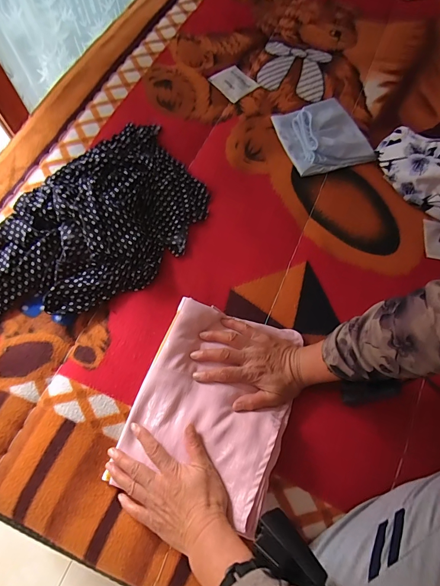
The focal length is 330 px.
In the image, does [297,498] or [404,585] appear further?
[297,498]

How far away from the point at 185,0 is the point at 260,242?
60.4cm

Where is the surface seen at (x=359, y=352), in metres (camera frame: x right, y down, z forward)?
(0.148, 0.063, 0.344)

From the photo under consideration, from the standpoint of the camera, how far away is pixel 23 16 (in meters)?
0.757

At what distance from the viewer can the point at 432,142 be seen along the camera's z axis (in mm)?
544

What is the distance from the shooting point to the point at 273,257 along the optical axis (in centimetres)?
53.5

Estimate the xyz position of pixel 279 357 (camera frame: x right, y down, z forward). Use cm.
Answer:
(8.1, 8.8, 44.4)

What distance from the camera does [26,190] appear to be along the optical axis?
0.559m

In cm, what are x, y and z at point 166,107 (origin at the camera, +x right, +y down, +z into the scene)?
(-9.9, -34.8, 63.2)

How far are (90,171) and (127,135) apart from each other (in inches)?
4.88

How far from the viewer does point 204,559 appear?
303 mm

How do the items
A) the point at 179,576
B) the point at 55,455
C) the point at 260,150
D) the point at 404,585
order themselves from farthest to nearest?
the point at 260,150 > the point at 55,455 > the point at 179,576 > the point at 404,585

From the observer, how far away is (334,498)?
1.318 feet

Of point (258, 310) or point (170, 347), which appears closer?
point (170, 347)

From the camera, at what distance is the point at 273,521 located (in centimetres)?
30.0

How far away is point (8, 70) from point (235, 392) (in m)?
0.881

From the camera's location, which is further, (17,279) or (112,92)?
(112,92)

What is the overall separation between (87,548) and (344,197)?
24.27 inches

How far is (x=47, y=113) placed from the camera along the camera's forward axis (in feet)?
2.044

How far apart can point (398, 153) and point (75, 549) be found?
2.393ft

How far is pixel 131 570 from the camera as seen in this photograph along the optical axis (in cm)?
37.0

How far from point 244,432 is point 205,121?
54.7 centimetres

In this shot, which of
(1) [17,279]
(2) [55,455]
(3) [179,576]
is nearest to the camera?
(3) [179,576]
